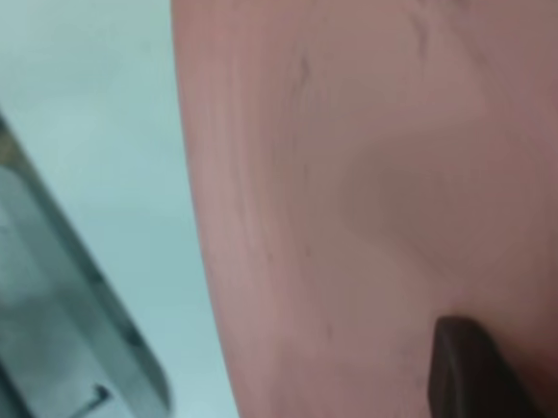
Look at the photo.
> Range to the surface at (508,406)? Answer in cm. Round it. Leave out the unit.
9
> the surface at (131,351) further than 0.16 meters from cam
yes
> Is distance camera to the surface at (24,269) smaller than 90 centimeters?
yes
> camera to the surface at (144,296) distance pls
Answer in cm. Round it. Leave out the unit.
37
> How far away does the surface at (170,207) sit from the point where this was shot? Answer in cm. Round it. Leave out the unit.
37
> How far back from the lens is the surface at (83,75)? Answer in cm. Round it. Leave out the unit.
38
